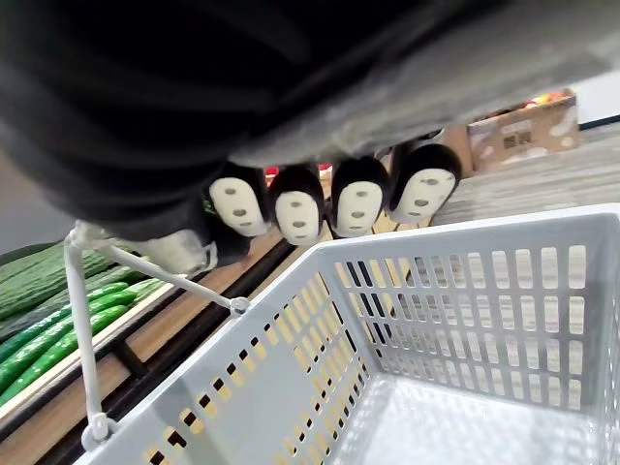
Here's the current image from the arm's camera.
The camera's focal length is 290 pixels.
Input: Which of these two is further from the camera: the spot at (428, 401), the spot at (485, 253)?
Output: the spot at (428, 401)
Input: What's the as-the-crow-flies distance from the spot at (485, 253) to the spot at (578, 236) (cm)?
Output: 5.7 cm
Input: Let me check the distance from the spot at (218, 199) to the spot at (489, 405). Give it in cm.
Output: 36.3 cm
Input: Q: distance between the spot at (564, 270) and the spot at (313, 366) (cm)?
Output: 22.1 cm
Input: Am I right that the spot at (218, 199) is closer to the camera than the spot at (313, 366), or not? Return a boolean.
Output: true
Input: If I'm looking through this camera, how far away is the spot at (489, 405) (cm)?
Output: 30.7 cm
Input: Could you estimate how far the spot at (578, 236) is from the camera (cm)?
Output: 20.1 cm
